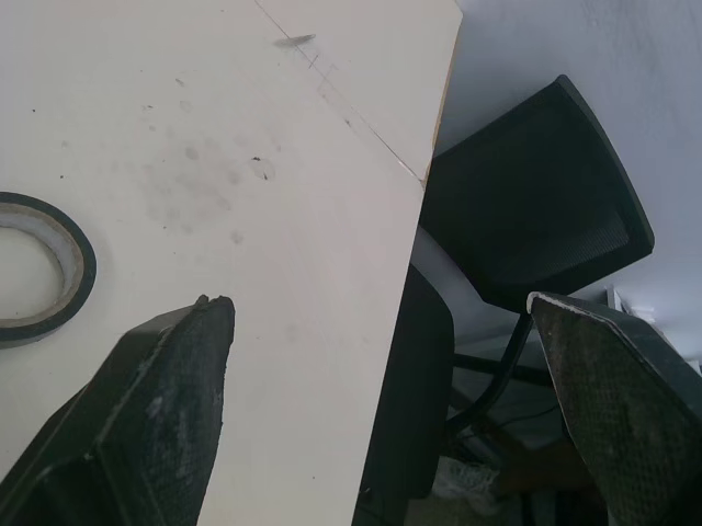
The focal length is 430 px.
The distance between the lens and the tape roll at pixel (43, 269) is 6.3 inches.
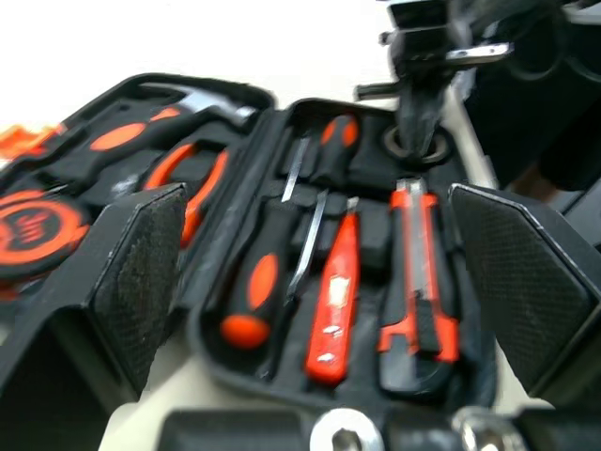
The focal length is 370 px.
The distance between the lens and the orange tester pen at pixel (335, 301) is 7.5 inches.
